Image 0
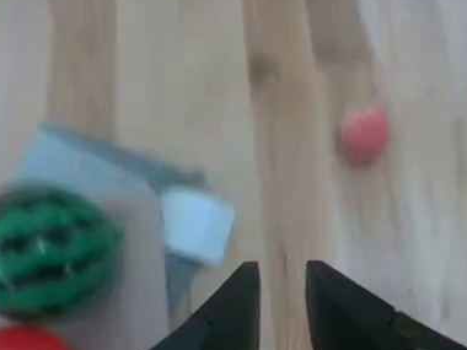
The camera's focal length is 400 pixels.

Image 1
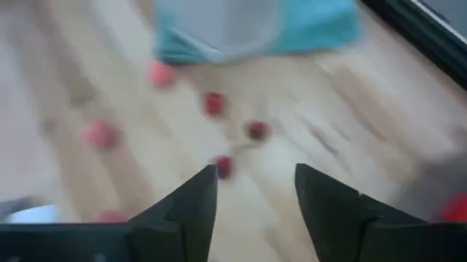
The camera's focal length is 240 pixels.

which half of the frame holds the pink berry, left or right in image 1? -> Left.
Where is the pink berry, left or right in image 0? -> Right.
